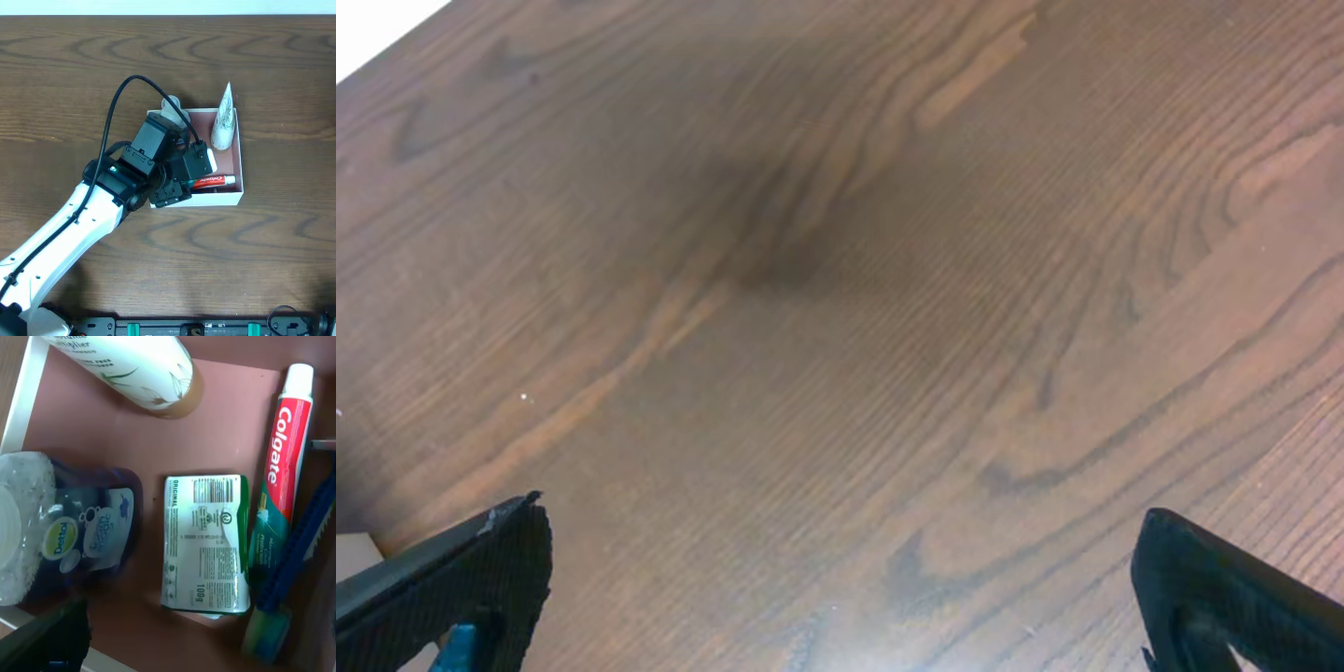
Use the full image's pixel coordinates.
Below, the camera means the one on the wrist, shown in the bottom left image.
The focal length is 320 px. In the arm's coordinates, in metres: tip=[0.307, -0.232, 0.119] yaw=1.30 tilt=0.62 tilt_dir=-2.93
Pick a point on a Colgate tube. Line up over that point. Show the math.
Colgate tube: pixel (282, 459)
Spot straight below the gripper: (256, 566)
Gap right in the image ≈ 0.017 m
Gap up in the image ≈ 0.066 m
Image right, in the arm's axes = (cos(yaw), sin(yaw)) = (cos(1.30), sin(1.30)) = (0.267, 0.964)
Image up, in the arm's axes = (-sin(yaw), cos(yaw)) = (-0.964, 0.267)
Move = gap right × image right + gap up × image up = 0.017 × (0.267, 0.964) + 0.066 × (-0.964, 0.267) = (-0.059, 0.034) m
Goal = tip + move = (0.307, -0.232) + (-0.059, 0.034) = (0.248, -0.198) m
Length of the move = √((-0.059)² + 0.034²) = 0.068 m
Lined up before moving (within 0.02 m)? 0.068 ≥ 0.02, so no
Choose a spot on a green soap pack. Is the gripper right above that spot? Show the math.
Green soap pack: pixel (204, 541)
Spot straight below the gripper: (256, 566)
Gap right in the image ≈ -0.030 m
Gap up in the image ≈ 0.015 m
Image right, in the arm's axes = (cos(yaw), sin(yaw)) = (cos(1.30), sin(1.30)) = (0.267, 0.964)
Image up, in the arm's axes = (-sin(yaw), cos(yaw)) = (-0.964, 0.267)
Move = gap right × image right + gap up × image up = -0.030 × (0.267, 0.964) + 0.015 × (-0.964, 0.267) = (-0.022, -0.025) m
Goal = tip + move = (0.307, -0.232) + (-0.022, -0.025) = (0.285, -0.257) m
Length of the move = √((-0.022)² + (-0.025)²) = 0.033 m
Lined up (within 0.02 m)? 0.033 ≥ 0.02, so no
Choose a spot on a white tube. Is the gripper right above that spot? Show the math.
White tube: pixel (120, 358)
Spot straight below the gripper: (256, 566)
Gap right in the image ≈ -0.051 m
Gap up in the image ≈ 0.103 m
Image right, in the arm's axes = (cos(yaw), sin(yaw)) = (cos(1.30), sin(1.30)) = (0.267, 0.964)
Image up, in the arm's axes = (-sin(yaw), cos(yaw)) = (-0.964, 0.267)
Move = gap right × image right + gap up × image up = -0.051 × (0.267, 0.964) + 0.103 × (-0.964, 0.267) = (-0.113, -0.022) m
Goal = tip + move = (0.307, -0.232) + (-0.113, -0.022) = (0.194, -0.254) m
Length of the move = √((-0.113)² + (-0.022)²) = 0.115 m
Lined up (within 0.02 m)? 0.115 ≥ 0.02, so no
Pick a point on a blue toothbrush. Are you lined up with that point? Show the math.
Blue toothbrush: pixel (299, 541)
Spot straight below the gripper: (256, 566)
Gap right in the image ≈ 0.027 m
Gap up in the image ≈ 0.016 m
Image right, in the arm's axes = (cos(yaw), sin(yaw)) = (cos(1.30), sin(1.30)) = (0.267, 0.964)
Image up, in the arm's axes = (-sin(yaw), cos(yaw)) = (-0.964, 0.267)
Move = gap right × image right + gap up × image up = 0.027 × (0.267, 0.964) + 0.016 × (-0.964, 0.267) = (-0.008, 0.030) m
Goal = tip + move = (0.307, -0.232) + (-0.008, 0.030) = (0.299, -0.202) m
Length of the move = √((-0.008)² + 0.030²) = 0.031 m
Lined up (within 0.02 m)? 0.031 ≥ 0.02, so no
